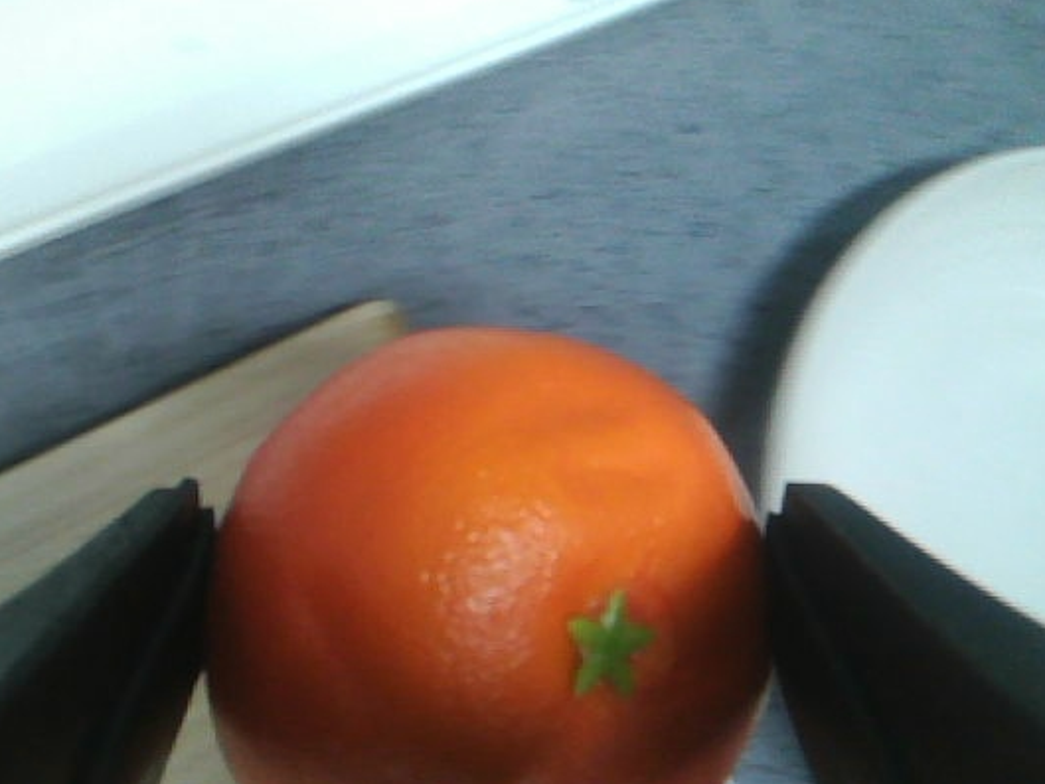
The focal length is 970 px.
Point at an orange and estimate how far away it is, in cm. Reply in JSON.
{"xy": [490, 597], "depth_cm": 8.7}
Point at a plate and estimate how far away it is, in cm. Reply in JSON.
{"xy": [951, 384], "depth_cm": 25.5}
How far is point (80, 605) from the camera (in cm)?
8.2
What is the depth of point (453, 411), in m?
0.098
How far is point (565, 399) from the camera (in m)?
0.102
